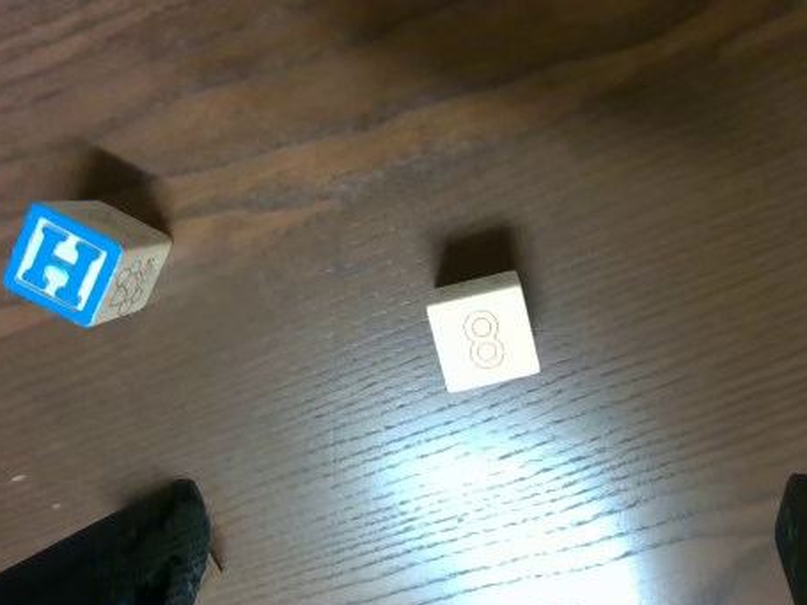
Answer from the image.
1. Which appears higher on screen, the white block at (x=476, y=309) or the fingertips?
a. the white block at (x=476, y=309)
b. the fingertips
a
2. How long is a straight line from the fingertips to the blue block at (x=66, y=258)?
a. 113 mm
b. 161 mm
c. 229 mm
b
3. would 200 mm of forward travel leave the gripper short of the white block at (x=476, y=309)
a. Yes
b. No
b
